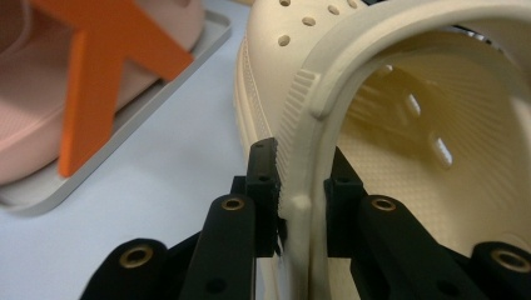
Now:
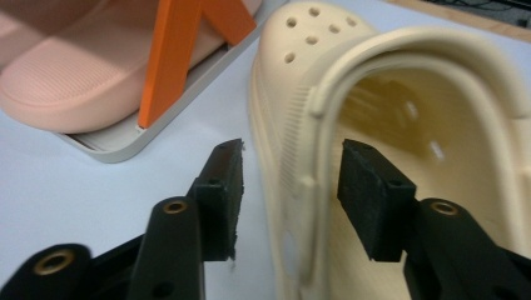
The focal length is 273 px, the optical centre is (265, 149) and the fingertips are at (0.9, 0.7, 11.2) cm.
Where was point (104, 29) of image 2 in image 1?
[21, 70]
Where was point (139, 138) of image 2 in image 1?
[61, 187]
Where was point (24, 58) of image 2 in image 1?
out of view
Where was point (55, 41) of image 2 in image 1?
out of view
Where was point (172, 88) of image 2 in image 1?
[96, 131]
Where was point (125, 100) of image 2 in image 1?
[42, 149]
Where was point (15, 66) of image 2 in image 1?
out of view
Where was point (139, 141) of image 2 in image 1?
[61, 192]
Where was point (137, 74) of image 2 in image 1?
[55, 120]
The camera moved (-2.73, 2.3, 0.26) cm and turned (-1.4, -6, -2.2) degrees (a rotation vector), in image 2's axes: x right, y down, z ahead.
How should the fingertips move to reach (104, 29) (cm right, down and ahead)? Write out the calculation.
Same point in image 1: (21, 70)
Lens distortion: small
Corrected for the turn = (21, 70) rotated by (1.4, 6, 2.2) degrees = (70, 61)
Disparity in x = 70 − 104 = -34 px
Pixels from centre = 70 − 265 = -195 px
Depth = (focal length × move right − pixels from centre × move ahead) ÷ disparity = (273 × (-2.73) − (-195) × 0.26) ÷ (-34) = (-745.29 − (-50.7)) ÷ (-34) = -694.59 ÷ (-34) = 20.4 cm
Right of the camera = (x − centre x) × depth ÷ focal length = (104 − 265) × 20.4 ÷ 273 = -12.0 cm
Down from the camera = (y − centre y) × depth ÷ focal length = (29 − 149) × 20.4 ÷ 273 = -9.0 cm
From the fingertips = (right, down, depth) − fingertips = (-12.0, -9.0, 20.4) − (0.9, 0.7, 11.2) = (-12.9, -9.7, 9.2) cm
Would closing now pinch that exact spot? no
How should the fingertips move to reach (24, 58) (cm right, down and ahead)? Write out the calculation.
Same point in image 1: out of view, so can't triangulate
Depth ≈ 18.2 cm
Right of the camera ≈ -16.2 cm
Down from the camera ≈ -6.2 cm
From the fingertips = (right, down, depth) − fingertips = (-16.2, -6.2, 18.2) − (0.9, 0.7, 11.2) = (-17.1, -6.9, 7.0) cm
Would closing now pinch that exact spot? no
